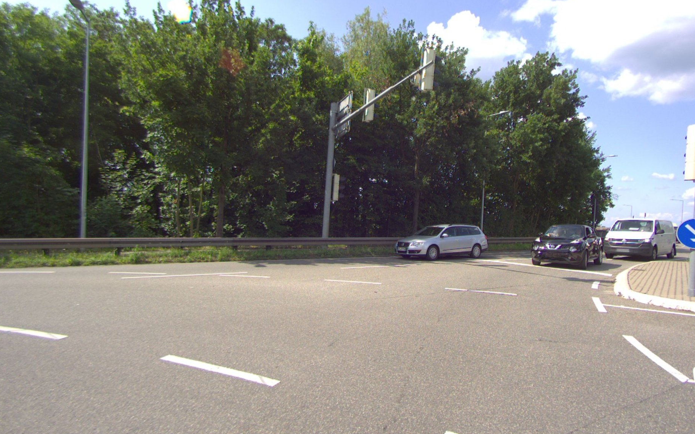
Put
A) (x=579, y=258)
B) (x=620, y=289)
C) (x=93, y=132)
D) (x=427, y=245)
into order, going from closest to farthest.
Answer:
(x=620, y=289)
(x=579, y=258)
(x=427, y=245)
(x=93, y=132)

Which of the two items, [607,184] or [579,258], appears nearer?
[579,258]

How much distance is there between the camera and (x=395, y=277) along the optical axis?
9.61m

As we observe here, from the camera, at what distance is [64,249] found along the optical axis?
14309 mm

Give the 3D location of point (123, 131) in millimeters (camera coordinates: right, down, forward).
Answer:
(-14059, -5179, 23594)

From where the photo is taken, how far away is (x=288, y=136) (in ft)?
62.7

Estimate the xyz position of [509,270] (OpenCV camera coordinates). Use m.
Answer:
(4.96, 1.56, 11.33)

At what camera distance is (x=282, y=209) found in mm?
22440

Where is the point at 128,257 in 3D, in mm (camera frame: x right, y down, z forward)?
(-7195, 1272, 12294)

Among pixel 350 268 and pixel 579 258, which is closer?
pixel 350 268

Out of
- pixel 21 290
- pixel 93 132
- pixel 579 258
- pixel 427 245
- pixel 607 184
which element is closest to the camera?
pixel 21 290

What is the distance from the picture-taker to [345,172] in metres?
23.8

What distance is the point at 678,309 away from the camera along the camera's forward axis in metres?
6.55

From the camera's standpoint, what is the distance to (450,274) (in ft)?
33.3

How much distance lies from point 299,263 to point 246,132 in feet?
29.2

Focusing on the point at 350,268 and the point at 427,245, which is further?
the point at 427,245

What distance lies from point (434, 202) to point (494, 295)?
18406 millimetres

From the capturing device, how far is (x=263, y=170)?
1874cm

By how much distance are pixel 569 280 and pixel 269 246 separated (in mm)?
10555

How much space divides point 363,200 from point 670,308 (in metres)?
17.5

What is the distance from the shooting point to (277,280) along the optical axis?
8832 mm

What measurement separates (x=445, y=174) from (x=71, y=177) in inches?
933

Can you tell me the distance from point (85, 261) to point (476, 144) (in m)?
18.2
